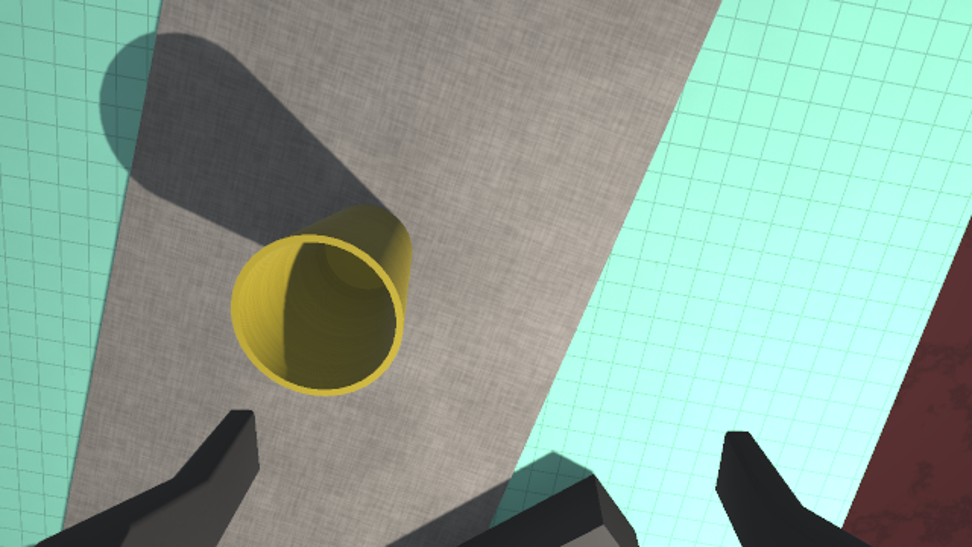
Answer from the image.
In this image, the cup seen at [327, 303] sits on the gripper's left.
Measured against the spot at [75, 418] and the spot at [776, 126], the gripper tips sit closer to the spot at [776, 126].
From the end effector fingertips to the spot at [769, 414] it is 0.286 m.
Along where the gripper points, the separation between its tips and the cup seen at [327, 303] is 0.181 m.
